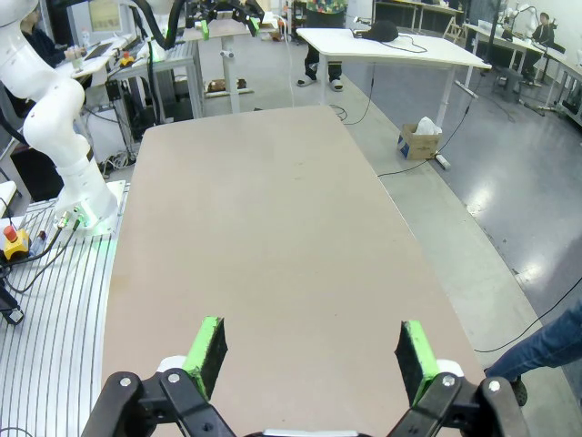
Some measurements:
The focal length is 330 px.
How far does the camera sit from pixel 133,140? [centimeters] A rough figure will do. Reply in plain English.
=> Seen from the camera, pixel 133,140 lies at a depth of 226 cm.
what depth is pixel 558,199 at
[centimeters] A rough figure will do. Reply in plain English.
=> Seen from the camera, pixel 558,199 lies at a depth of 215 cm.
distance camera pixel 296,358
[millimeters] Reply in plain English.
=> The distance from the camera to pixel 296,358 is 470 mm.
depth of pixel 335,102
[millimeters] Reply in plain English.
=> Pixel 335,102 has a depth from the camera of 3082 mm.
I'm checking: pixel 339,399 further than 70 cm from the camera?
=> No.
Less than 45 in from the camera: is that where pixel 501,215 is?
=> No.
